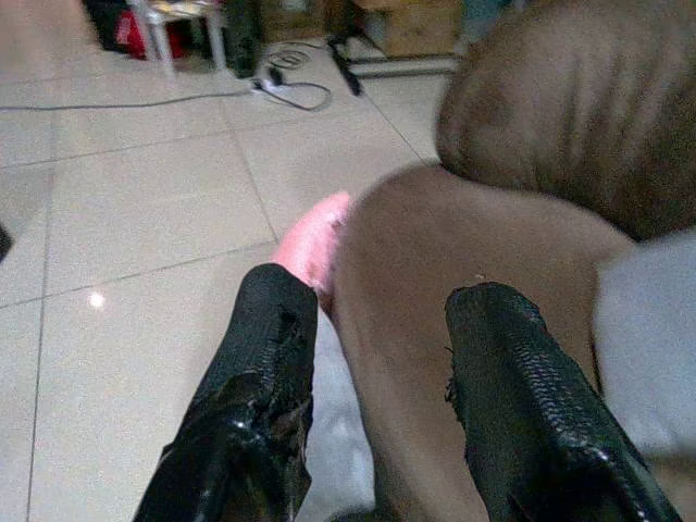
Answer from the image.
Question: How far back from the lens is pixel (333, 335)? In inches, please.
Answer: 23.5

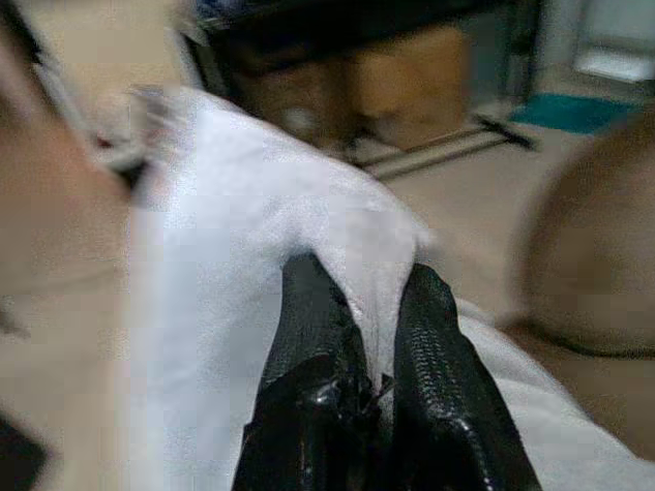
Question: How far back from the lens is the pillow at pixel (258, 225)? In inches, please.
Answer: 4.2

